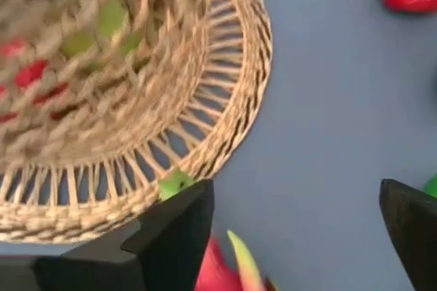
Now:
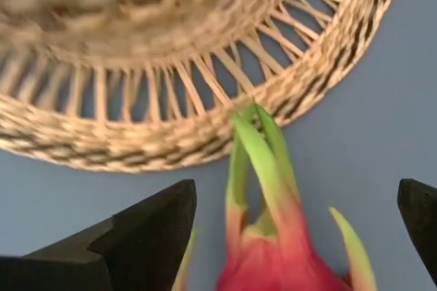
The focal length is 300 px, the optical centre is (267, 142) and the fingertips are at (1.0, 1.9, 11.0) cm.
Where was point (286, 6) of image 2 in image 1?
[196, 98]
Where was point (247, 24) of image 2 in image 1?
[170, 116]
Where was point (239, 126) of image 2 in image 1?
[170, 190]
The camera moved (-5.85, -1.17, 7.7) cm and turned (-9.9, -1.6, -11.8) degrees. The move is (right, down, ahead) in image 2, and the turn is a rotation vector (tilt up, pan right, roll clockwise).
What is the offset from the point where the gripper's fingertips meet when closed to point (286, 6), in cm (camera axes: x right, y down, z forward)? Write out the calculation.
Same point in image 1: (196, 98)
Lens distortion: small
Without the rotation = (196, 98) rotated by (9.9, 1.6, 11.8) degrees = (218, 30)
Parallax in x = 218 - 286 = -68 px
Pixels from centre = 218 - 267 = -49 px
Depth = (focal length · move right - pixels from centre · move ahead) / parallax = (300 · (-5.85) - (-49) · 7.7) / (-68) = (-1755 - (-377.3)) / (-68) = -1377.7 / (-68) = 20.3 cm
Right of the camera = (x - centre x) · depth / focal length = (286 - 267) · 20.3 / 300 = 1.3 cm
Down from the camera = (y - centre y) · depth / focal length = (6 - 142) · 20.3 / 300 = -9.2 cm
From the fingertips = (right, down, depth) - fingertips = (1.3, -9.2, 20.3) - (1.0, 1.9, 11.0) = (0.3, -11.1, 9.3) cm
Would the fingertips close on that exact spot? no
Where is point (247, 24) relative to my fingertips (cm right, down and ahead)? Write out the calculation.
Same point in image 1: (170, 116)
Lens distortion: small
Without the rotation = (170, 116) rotated by (9.9, 1.6, 11.8) degrees = (189, 44)
Parallax in x = 189 - 247 = -58 px
Pixels from centre = 189 - 267 = -78 px
Depth = (focal length · move right - pixels from centre · move ahead) / parallax = (300 · (-5.85) - (-78) · 7.7) / (-58) = (-1755 - (-600.6)) / (-58) = -1154.4 / (-58) = 19.9 cm
Right of the camera = (x - centre x) · depth / focal length = (247 - 267) · 19.9 / 300 = -1.3 cm
Down from the camera = (y - centre y) · depth / focal length = (24 - 142) · 19.9 / 300 = -7.8 cm
From the fingertips = (right, down, depth) - fingertips = (-1.3, -7.8, 19.9) - (1.0, 1.9, 11.0) = (-2.3, -9.7, 8.9) cm
Would the fingertips close on that exact spot? no
